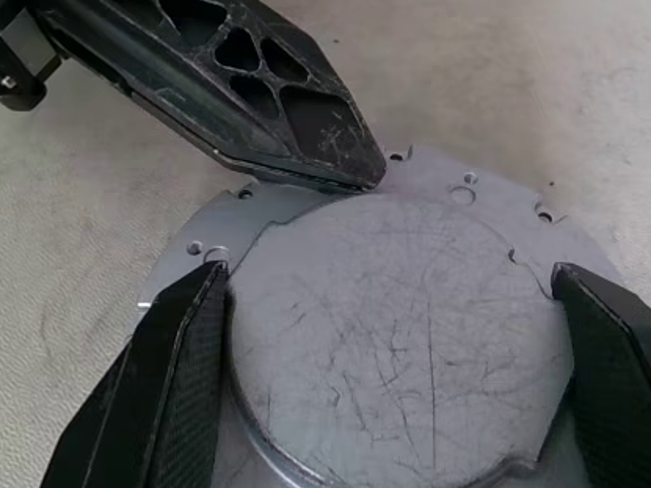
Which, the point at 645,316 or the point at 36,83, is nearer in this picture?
the point at 645,316

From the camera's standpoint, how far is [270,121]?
105 millimetres

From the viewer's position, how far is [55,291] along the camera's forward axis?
0.142m

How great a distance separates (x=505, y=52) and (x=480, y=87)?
1.8 centimetres

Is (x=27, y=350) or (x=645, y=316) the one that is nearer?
(x=645, y=316)

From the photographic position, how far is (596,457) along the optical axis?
3.40 inches

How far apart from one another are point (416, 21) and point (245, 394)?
0.147 m

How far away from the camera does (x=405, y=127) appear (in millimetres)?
173

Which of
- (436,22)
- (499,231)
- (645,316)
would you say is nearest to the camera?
(645,316)

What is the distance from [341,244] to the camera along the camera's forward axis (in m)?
0.105

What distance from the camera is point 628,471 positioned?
78 mm

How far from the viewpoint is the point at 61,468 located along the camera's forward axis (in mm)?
67

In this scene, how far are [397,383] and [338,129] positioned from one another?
0.046 meters

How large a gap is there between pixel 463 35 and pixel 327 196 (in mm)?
108

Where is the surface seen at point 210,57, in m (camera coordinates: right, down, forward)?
(-0.019, -0.031, 0.100)

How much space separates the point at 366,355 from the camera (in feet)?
0.310

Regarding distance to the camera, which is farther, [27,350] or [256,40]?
[27,350]

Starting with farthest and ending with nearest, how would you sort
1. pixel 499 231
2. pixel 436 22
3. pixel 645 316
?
pixel 436 22, pixel 499 231, pixel 645 316

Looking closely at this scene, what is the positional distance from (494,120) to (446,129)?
0.015 m

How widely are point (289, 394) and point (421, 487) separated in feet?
0.072

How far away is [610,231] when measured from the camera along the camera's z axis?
15.7 cm

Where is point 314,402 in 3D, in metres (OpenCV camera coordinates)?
(-0.002, 0.023, 0.091)

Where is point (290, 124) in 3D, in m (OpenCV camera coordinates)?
(-0.006, -0.021, 0.106)
